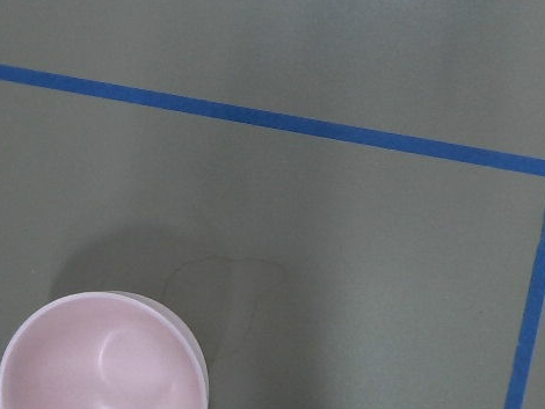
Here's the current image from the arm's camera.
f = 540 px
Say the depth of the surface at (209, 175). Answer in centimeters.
33
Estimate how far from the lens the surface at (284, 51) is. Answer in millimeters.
321
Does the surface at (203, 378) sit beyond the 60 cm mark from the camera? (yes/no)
No.
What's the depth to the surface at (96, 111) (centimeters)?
34
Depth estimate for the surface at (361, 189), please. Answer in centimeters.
32
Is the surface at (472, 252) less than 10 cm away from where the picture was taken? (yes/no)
No.
